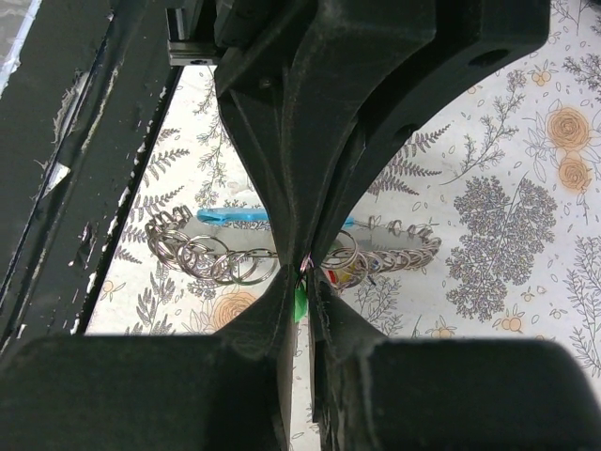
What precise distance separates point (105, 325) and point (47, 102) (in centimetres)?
18.4

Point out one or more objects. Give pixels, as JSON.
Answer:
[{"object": "small bright-headed metal keys", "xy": [300, 303]}, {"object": "thin silvery keyring", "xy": [214, 258]}]

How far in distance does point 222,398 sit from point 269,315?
0.203ft

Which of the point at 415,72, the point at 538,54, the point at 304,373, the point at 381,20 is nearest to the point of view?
the point at 381,20

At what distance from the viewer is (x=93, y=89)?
29.8 centimetres

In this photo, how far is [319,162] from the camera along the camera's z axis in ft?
0.350

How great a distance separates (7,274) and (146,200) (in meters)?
0.116

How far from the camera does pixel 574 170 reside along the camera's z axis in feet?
1.043

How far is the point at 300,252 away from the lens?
0.472ft

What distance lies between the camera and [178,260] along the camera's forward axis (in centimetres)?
28.5

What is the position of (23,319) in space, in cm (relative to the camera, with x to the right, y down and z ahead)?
(-21.2, 6.8, 27.4)

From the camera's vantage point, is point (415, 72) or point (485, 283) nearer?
point (415, 72)

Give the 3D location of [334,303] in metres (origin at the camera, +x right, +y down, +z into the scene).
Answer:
(0.009, 0.020, 0.102)

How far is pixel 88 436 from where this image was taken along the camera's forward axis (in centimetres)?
2.9

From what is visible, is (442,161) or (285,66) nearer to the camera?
(285,66)

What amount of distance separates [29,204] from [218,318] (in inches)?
6.75

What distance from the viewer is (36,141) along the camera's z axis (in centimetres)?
28.8

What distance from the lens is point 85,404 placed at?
3.1 cm
